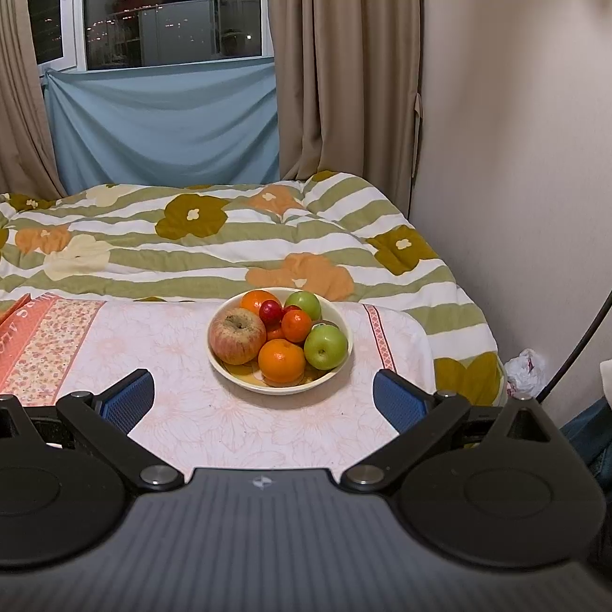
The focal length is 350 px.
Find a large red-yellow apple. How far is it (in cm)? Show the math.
Pixel: (237, 335)
Edge pixels: (216, 313), (255, 357)
Size in the image = sqrt((255 - 216)^2 + (357 - 313)^2) = 59 px
Actual size ≈ 7.5 cm
Distance from the camera = focal length * actual size / size in the image = 350 * 7.5 / 59 = 44.5 cm
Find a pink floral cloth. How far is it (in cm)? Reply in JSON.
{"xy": [171, 349], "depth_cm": 49.2}
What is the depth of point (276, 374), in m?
0.415
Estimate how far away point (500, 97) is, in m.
0.762
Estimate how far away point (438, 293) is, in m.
0.791
